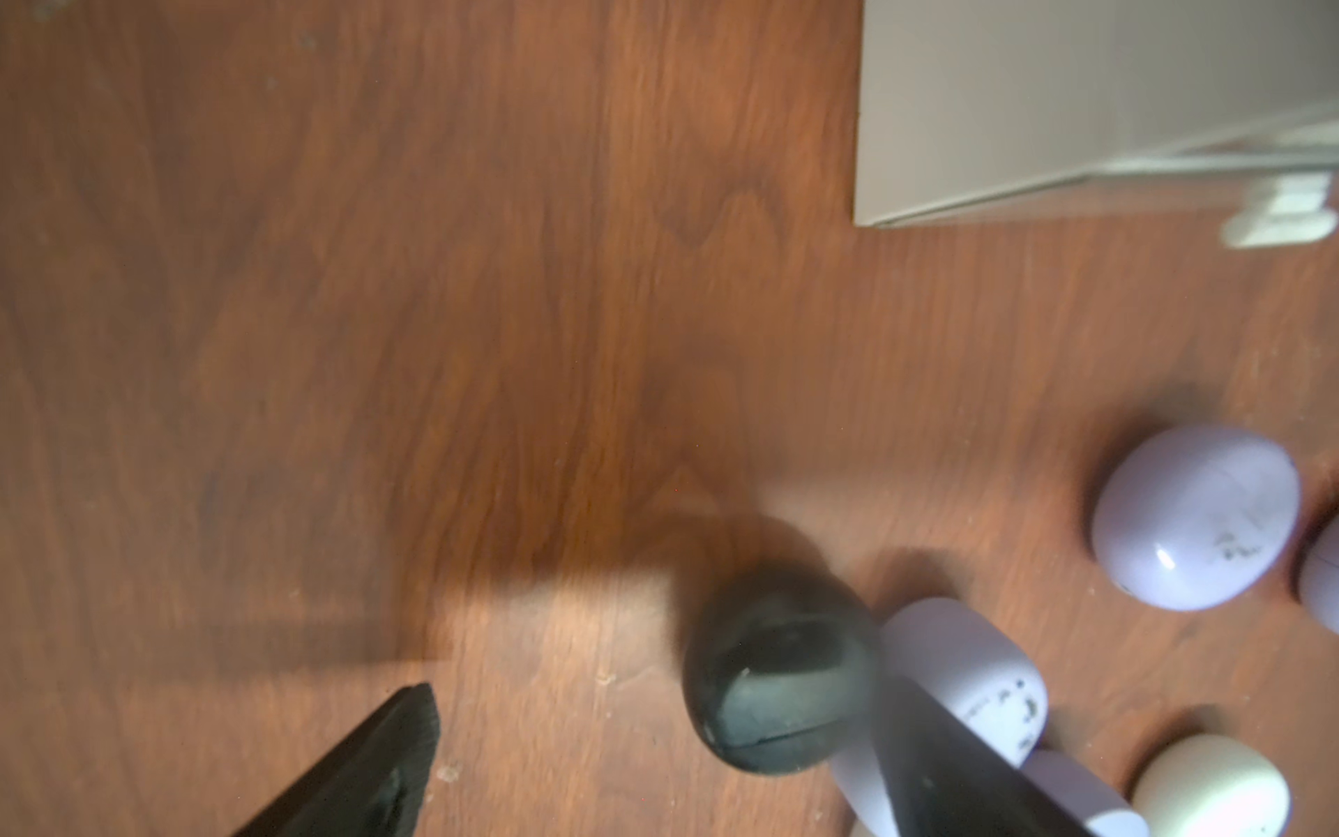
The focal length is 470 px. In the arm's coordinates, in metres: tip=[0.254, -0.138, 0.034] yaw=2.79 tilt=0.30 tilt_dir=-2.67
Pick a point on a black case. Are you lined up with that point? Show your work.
Black case: at (782, 676)
Where the gripper would land: (643, 621)
Gap right in the picture ~ 0.025 m
Gap up in the picture ~ 0.002 m
Picture right, in the arm's axes = (cos(yaw), sin(yaw)) = (cos(2.79), sin(2.79)) = (-0.939, 0.344)
Picture up, in the arm's axes = (-sin(yaw), cos(yaw)) = (-0.344, -0.939)
Move = gap right * picture right + gap up * picture up = 0.025 * (-0.939, 0.344) + 0.002 * (-0.344, -0.939) = (-0.024, 0.007) m
New position = tip + move = (0.254, -0.138) + (-0.024, 0.007) = (0.230, -0.131) m
Distance to move = sqrt((-0.024)**2 + 0.007**2) = 0.025 m
Lined up (within 0.02 m)? 0.025 >= 0.02, so no
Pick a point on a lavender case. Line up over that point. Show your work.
Lavender case: at (971, 676)
Where the gripper would land: (643, 621)
Gap right in the picture ~ 0.072 m
Gap up in the picture ~ -0.007 m
Picture right, in the arm's axes = (cos(yaw), sin(yaw)) = (cos(2.79), sin(2.79)) = (-0.939, 0.344)
Picture up, in the arm's axes = (-sin(yaw), cos(yaw)) = (-0.344, -0.939)
Move = gap right * picture right + gap up * picture up = 0.072 * (-0.939, 0.344) + (-0.007) * (-0.344, -0.939) = (-0.065, 0.031) m
New position = tip + move = (0.254, -0.138) + (-0.065, 0.031) = (0.189, -0.107) m
Distance to move = sqrt((-0.065)**2 + 0.031**2) = 0.072 m
Lined up before the move (within 0.02 m)? 0.072 >= 0.02, so no
